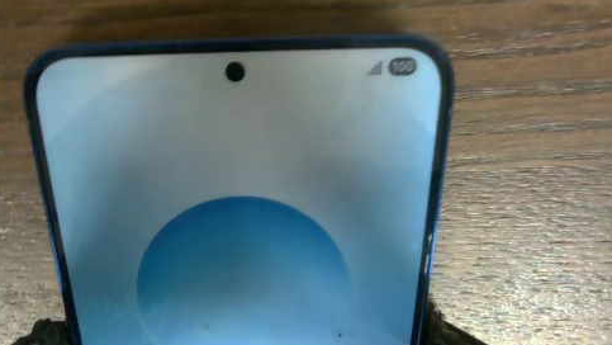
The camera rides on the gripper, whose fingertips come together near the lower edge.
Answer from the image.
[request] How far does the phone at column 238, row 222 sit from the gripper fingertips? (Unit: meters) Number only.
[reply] 0.037
